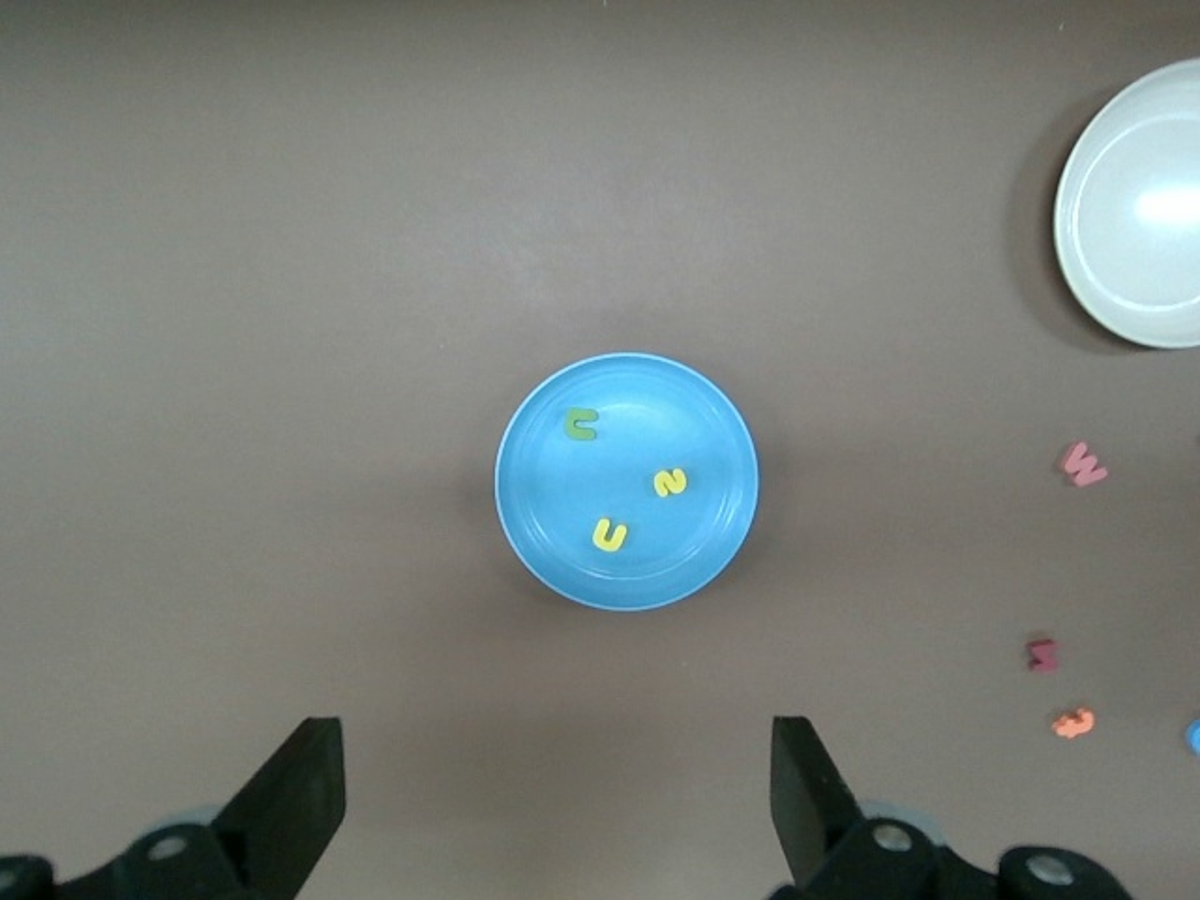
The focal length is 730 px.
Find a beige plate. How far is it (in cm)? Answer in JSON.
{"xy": [1144, 209], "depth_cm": 53.1}
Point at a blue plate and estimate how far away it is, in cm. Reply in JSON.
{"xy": [638, 404], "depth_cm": 55.4}
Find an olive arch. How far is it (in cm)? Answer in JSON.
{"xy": [584, 426], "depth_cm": 55.5}
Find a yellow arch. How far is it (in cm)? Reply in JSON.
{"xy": [608, 537], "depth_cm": 56.8}
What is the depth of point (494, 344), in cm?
55.1
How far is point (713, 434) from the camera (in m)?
0.552
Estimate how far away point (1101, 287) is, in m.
0.541
